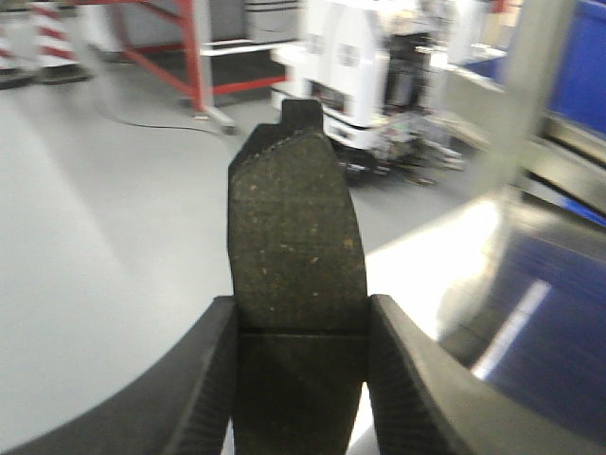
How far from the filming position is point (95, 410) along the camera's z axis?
0.070 meters

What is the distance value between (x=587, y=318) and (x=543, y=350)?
0.240ft

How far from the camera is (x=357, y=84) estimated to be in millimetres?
2020

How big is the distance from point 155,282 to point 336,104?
1.131 metres

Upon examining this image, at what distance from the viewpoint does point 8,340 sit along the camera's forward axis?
4.733 ft

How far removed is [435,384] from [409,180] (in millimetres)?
2285

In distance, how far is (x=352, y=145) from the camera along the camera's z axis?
217.8 cm

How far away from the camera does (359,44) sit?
1.934 metres

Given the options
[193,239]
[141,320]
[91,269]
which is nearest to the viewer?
[141,320]

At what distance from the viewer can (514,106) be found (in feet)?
2.208

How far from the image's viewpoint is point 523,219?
0.603 meters

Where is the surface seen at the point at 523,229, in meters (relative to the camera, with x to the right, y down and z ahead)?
(0.272, 0.022, 0.580)

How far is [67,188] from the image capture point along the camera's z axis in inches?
86.43

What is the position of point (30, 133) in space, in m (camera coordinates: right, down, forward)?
(-1.533, -0.448, 2.662)

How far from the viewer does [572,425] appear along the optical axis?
1.193 ft

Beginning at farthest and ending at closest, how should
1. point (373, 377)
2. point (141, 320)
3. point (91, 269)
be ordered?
point (91, 269) → point (141, 320) → point (373, 377)

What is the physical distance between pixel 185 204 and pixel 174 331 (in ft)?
2.502

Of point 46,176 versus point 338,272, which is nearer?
point 338,272

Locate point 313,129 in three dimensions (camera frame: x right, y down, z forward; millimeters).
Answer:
(3, -21, 118)

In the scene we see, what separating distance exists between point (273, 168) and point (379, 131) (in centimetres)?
212.9

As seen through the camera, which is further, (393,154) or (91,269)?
(393,154)

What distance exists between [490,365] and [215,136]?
250.0 centimetres

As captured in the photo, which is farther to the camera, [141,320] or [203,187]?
[203,187]
